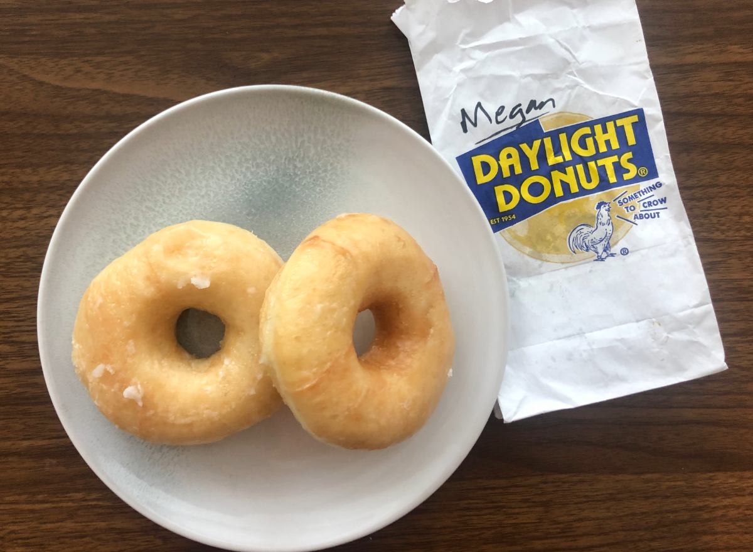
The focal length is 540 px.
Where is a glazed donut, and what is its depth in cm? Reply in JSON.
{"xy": [327, 334], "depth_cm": 20.9}
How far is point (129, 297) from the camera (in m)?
0.224
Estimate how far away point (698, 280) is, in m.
0.286
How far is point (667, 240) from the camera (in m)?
0.287
